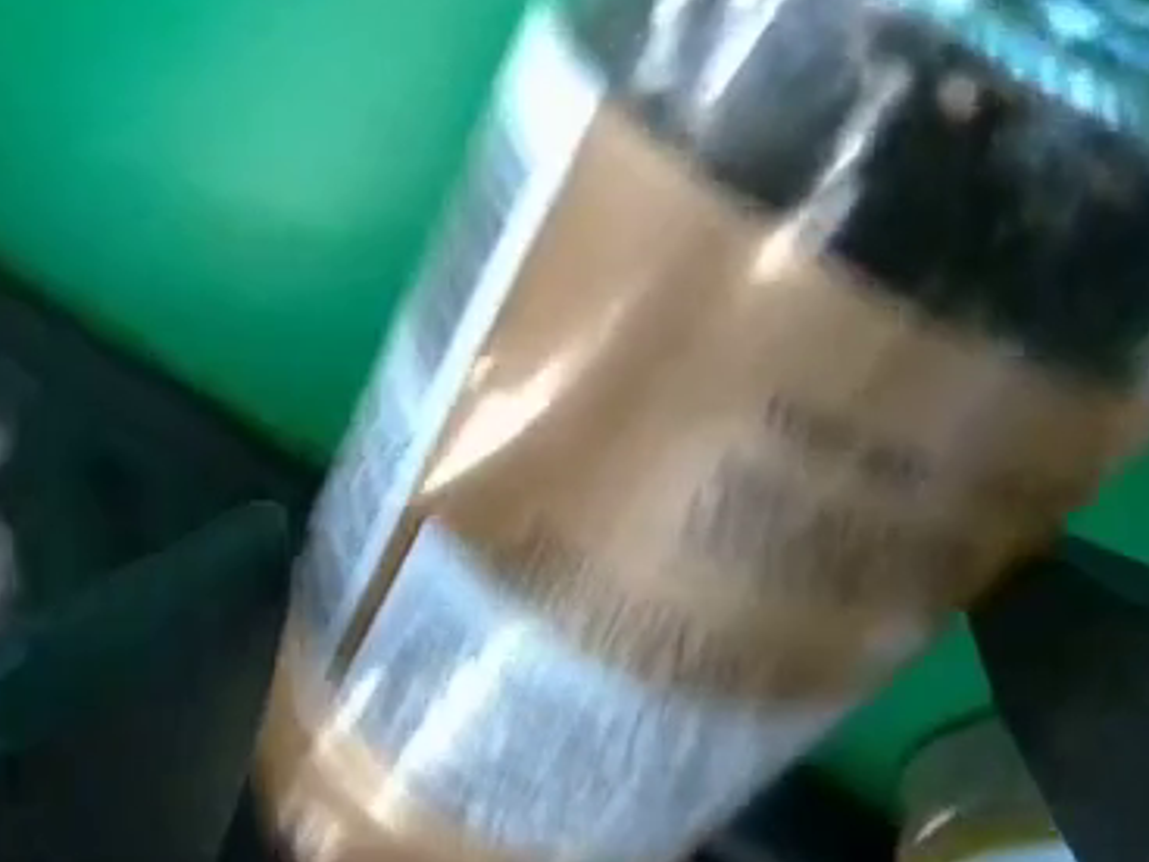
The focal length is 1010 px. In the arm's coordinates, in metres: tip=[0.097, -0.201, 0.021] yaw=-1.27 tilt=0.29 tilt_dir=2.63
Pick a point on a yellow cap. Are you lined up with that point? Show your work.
Yellow cap: pixel (969, 807)
Spot straight below the gripper: (602, 553)
Offset right in the image ≈ 0.052 m
Offset up in the image ≈ -0.054 m
Image right, in the arm's axes = (cos(yaw), sin(yaw)) = (cos(-1.27), sin(-1.27)) = (0.296, -0.955)
Image up, in the arm's axes = (-sin(yaw), cos(yaw)) = (0.955, 0.296)
Move = offset right × image right + offset up × image up = 0.052 × (0.296, -0.955) + (-0.054) × (0.955, 0.296) = (-0.036, -0.066) m
New position = tip + move = (0.097, -0.201) + (-0.036, -0.066) = (0.061, -0.267) m
Length of the move = √((-0.036)² + (-0.066)²) = 0.075 m
Lined up (within 0.02 m)? 0.075 ≥ 0.02, so no
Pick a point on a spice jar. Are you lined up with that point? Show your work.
Spice jar: pixel (754, 432)
Spot straight below the gripper: (602, 553)
Offset right in the image ≈ 0.013 m
Offset up in the image ≈ 0.031 m
Image right, in the arm's axes = (cos(yaw), sin(yaw)) = (cos(-1.27), sin(-1.27)) = (0.296, -0.955)
Image up, in the arm's axes = (-sin(yaw), cos(yaw)) = (0.955, 0.296)
Move = offset right × image right + offset up × image up = 0.013 × (0.296, -0.955) + 0.031 × (0.955, 0.296) = (0.033, -0.003) m
New position = tip + move = (0.097, -0.201) + (0.033, -0.003) = (0.130, -0.204) m
Length of the move = √(0.033² + (-0.003)²) = 0.033 m
Lined up (within 0.02 m)? 0.033 ≥ 0.02, so no
